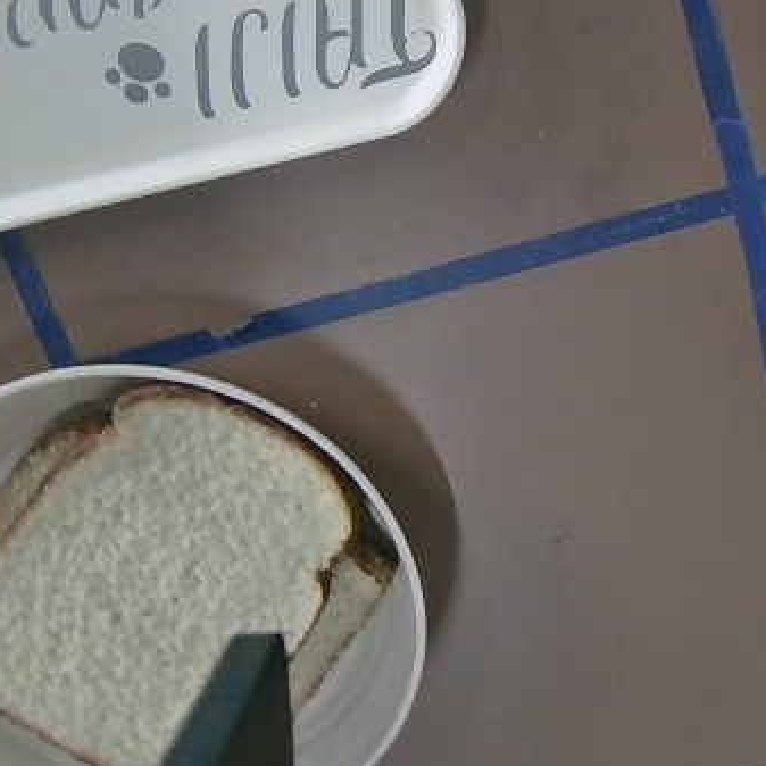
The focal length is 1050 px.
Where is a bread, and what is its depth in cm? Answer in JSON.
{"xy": [185, 526], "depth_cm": 35.4}
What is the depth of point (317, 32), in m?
0.337
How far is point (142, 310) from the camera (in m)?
0.369
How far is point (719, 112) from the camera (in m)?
0.342
